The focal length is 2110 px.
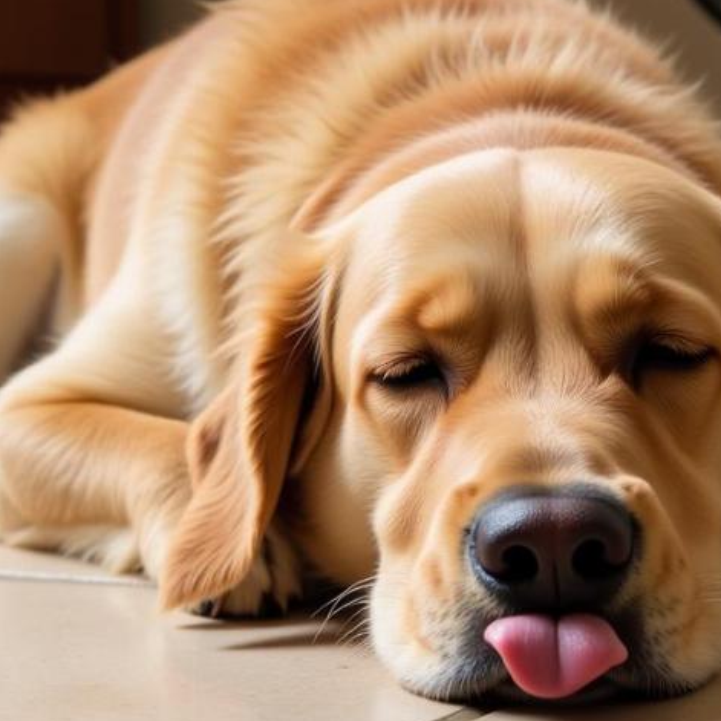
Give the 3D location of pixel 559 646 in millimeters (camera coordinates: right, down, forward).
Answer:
(117, 168, 1239)

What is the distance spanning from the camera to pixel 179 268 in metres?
2.00

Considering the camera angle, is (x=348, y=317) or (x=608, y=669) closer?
(x=608, y=669)

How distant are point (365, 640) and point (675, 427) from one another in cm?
27

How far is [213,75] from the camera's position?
83.5 inches

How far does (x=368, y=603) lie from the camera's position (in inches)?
57.6

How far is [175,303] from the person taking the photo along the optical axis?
1.99 metres

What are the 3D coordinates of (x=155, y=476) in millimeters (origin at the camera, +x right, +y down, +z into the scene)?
(-169, 96, 1764)

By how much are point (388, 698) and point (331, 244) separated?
1.39ft

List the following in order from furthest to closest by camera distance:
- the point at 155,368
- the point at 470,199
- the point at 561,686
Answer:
the point at 155,368
the point at 470,199
the point at 561,686

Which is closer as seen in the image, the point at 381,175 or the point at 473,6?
the point at 381,175

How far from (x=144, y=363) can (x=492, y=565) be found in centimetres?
80

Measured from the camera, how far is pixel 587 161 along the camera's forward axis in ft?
5.06

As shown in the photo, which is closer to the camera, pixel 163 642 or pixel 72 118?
pixel 163 642

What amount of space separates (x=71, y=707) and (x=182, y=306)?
719 mm

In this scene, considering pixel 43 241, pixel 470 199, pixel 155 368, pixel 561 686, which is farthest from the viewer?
pixel 43 241

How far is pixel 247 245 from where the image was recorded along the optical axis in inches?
74.5

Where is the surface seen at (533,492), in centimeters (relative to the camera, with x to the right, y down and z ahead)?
(10, 8, 125)

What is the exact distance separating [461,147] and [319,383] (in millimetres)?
227

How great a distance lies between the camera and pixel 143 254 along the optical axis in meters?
2.08

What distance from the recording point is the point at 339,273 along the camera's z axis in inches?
62.8

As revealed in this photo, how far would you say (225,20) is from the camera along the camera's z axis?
2260 millimetres

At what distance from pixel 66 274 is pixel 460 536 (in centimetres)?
138
